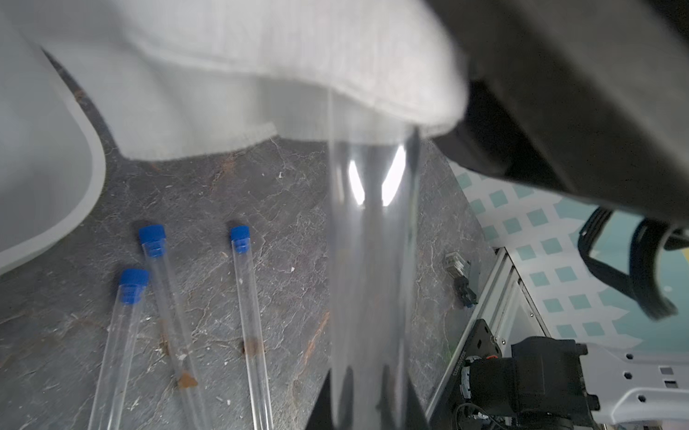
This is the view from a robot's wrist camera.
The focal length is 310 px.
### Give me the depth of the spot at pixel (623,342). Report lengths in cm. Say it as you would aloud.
Fifty-seven centimetres.

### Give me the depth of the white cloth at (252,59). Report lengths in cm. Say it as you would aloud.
Four centimetres.

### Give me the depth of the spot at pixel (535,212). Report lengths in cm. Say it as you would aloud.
Fifty-eight centimetres.

